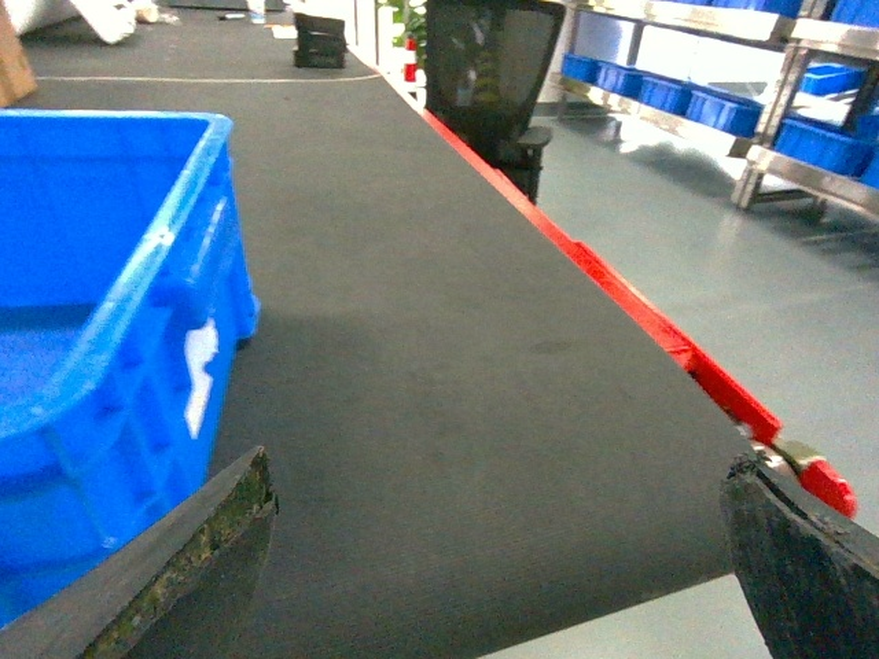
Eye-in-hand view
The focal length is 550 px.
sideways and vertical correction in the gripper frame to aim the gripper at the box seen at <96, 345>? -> Go 13.7 centimetres to the left and 2.8 centimetres down.
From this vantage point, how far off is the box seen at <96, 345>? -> Estimated at 19.6 centimetres.
